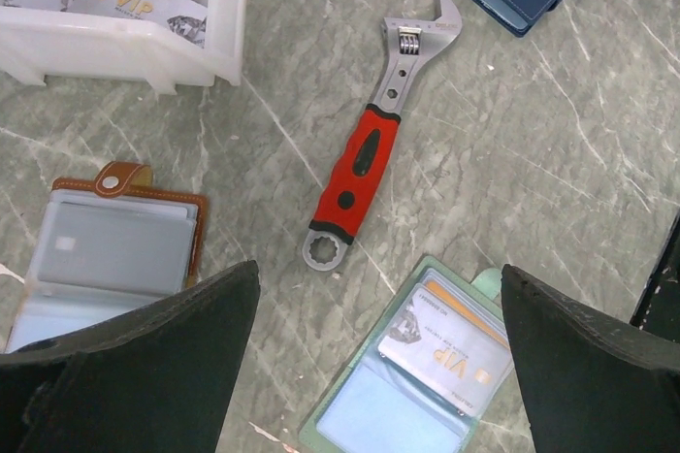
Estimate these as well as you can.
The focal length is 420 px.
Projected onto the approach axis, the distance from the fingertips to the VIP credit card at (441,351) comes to 1.5 inches.
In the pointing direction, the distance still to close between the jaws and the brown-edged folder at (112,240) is 3.4 inches.
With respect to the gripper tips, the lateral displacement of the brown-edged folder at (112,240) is 7.4 inches to the left.
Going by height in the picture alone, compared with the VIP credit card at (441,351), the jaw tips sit higher.
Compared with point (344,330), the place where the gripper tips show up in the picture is higher.
